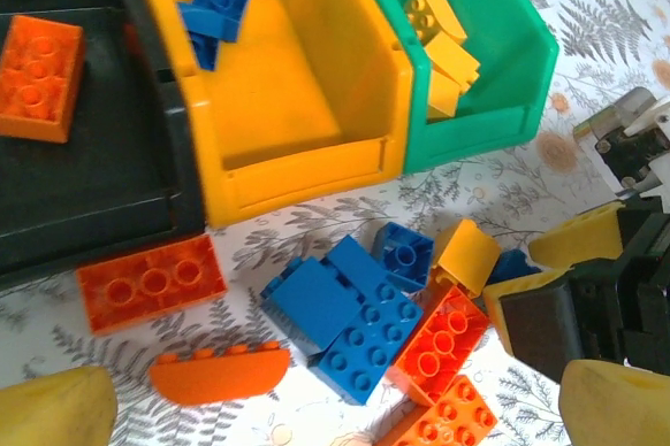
Can you tell me how I should move the hand, sideways, vertically and forward or back, to get to the yellow brick at 451,59? Answer in a sentence.
Answer: Relative to the gripper's fingertips, the yellow brick at 451,59 is positioned 0.085 m to the right, 0.036 m up and 0.268 m forward.
Is the blue brick at 402,251 to your left, gripper-wise?
Answer: No
Q: lateral offset of the green bin at 512,44 from the end effector's fingertips. Answer in a sentence.
Answer: The lateral offset of the green bin at 512,44 from the gripper fingertips is 0.125 m to the right.
What forward advance puts the fingertips level with the blue brick at 402,251? Answer in a sentence.
Answer: In the gripper's forward direction, the gap from the tips to the blue brick at 402,251 measures 0.164 m.
How deep is the green bin at 512,44 relative to the fingertips, in the gripper's pointing direction? Answer in a sentence.
Answer: The along-axis distance from the fingertips to the green bin at 512,44 works out to 0.262 m.
